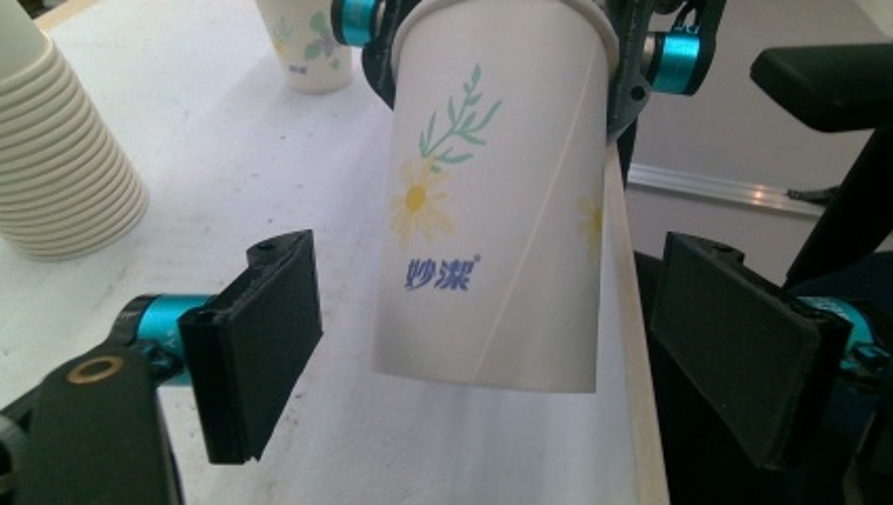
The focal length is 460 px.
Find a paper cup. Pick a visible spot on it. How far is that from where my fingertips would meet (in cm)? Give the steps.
Where the fingertips would meet: at (485, 282), depth ≈ 11.4 cm
Paper cup: at (506, 62), depth ≈ 9.4 cm
Ahead = object depth - fingertip depth = 9.4 - 11.4 = -2.0 cm
Right of the fingertips ≈ 0.3 cm
Down from the fingertips ≈ -4.7 cm
Distance = √(ahead² + right² + down²) = √((-2.0)² + 0.3² + (-4.7)²) = 5.1 cm
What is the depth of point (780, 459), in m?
0.07
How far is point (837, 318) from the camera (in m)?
0.07
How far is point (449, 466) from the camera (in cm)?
18.3
